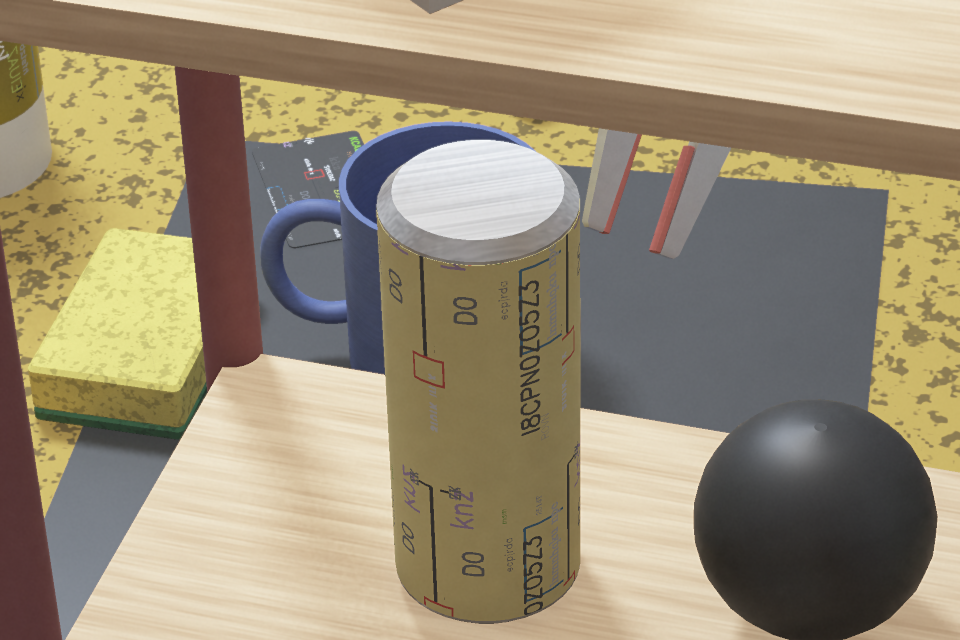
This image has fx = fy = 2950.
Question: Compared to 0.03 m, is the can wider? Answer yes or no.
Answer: yes

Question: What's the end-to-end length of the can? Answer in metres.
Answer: ~0.14 m

